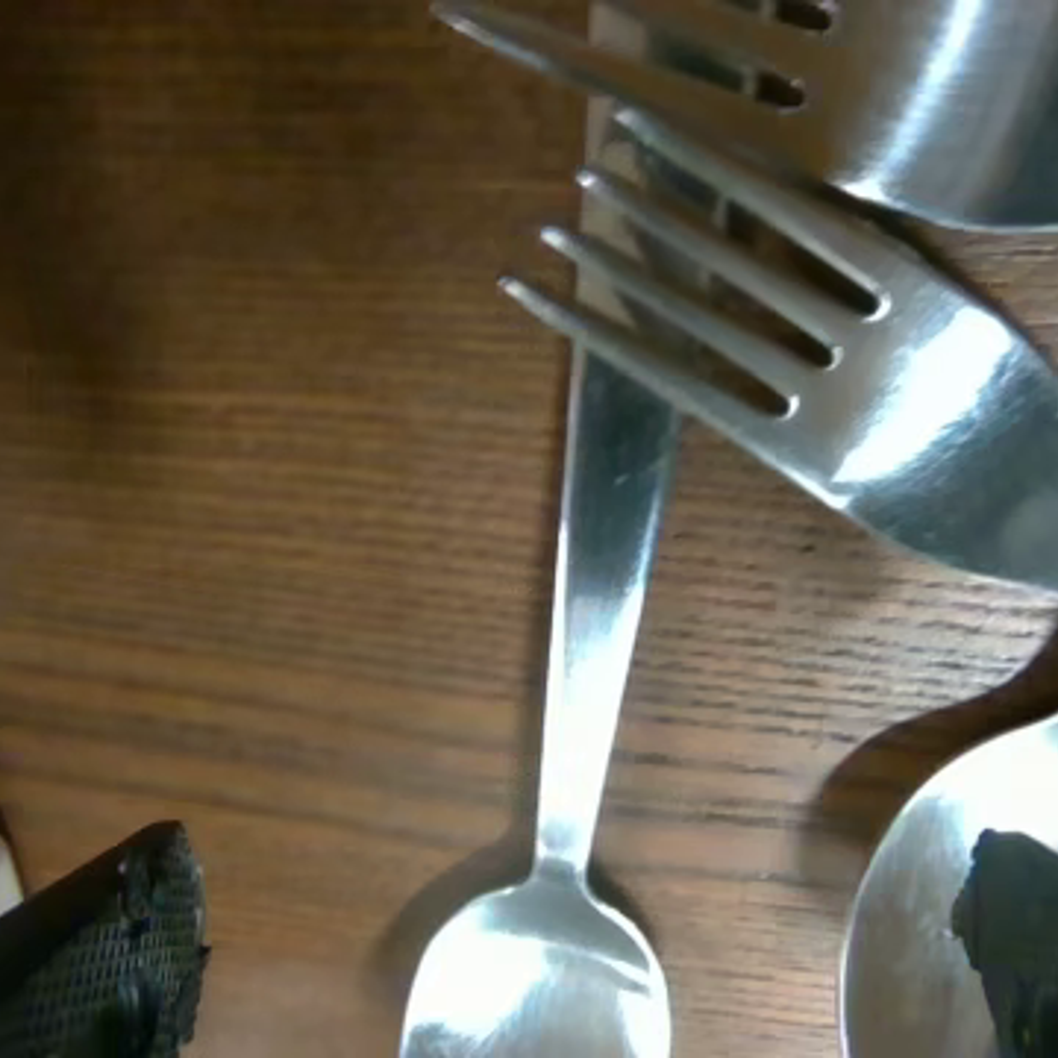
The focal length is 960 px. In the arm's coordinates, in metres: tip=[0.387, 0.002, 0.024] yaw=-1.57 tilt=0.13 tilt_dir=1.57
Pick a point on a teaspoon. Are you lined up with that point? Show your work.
Teaspoon: pixel (603, 648)
Going straight down, the gripper lands at: (611, 692)
Offset right in the picture ≈ -0.001 m
Offset up in the picture ≈ 0.007 m
Picture right, in the arm's axes = (cos(yaw), sin(yaw)) = (cos(-1.57), sin(-1.57)) = (0.001, -1.000)
Picture up, in the arm's axes = (-sin(yaw), cos(yaw)) = (1.000, 0.001)
Move = offset right × picture right + offset up × picture up = -0.001 × (0.001, -1.000) + 0.007 × (1.000, 0.001) = (0.007, 0.001) m
Goal = tip + move = (0.387, 0.002) + (0.007, 0.001) = (0.394, 0.003) m
Distance to move = √(0.007² + 0.001²) = 0.007 m
Lined up (within 0.02 m)? 0.007 < 0.02, so yes
